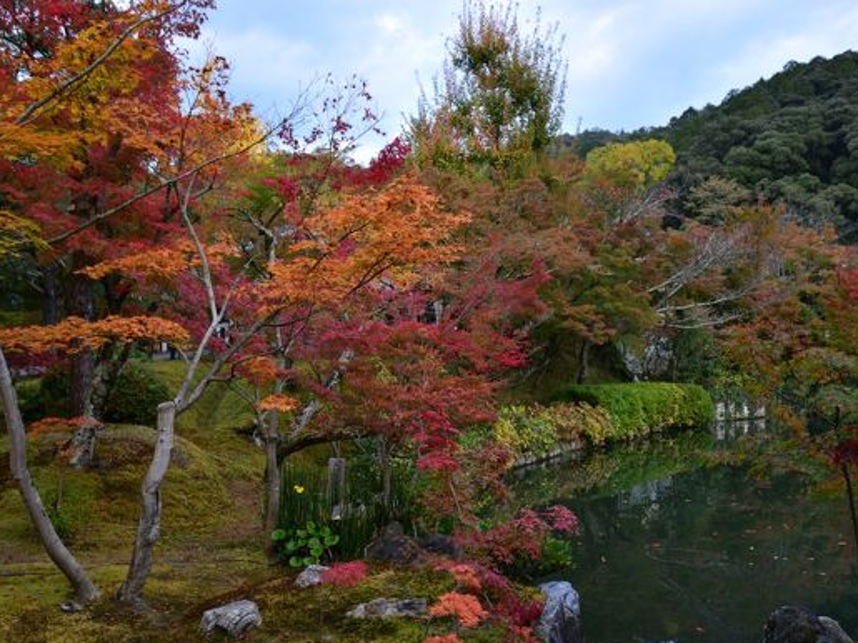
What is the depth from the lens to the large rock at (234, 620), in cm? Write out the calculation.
Edges: (201, 629), (260, 609)
Physical size across the line of sight ≈ 38.3 cm
Size in pixels = √((260 − 201)² + (629 − 609)²) = 62 px
Focal length ≈ 720 px
Depth = focal length × physical size ÷ size in pixels = 720 × 38.3 ÷ 62 = 444.8 cm
